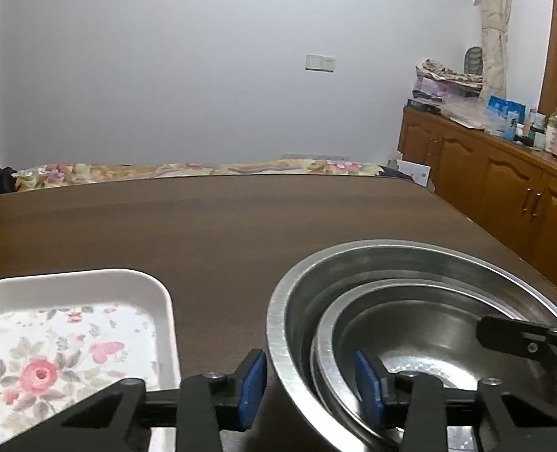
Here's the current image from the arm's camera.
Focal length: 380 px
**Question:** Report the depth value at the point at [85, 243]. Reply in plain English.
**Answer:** Its depth is about 32.8 centimeters.

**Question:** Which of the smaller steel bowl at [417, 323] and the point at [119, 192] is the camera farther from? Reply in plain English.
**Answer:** Farther: the point at [119, 192]

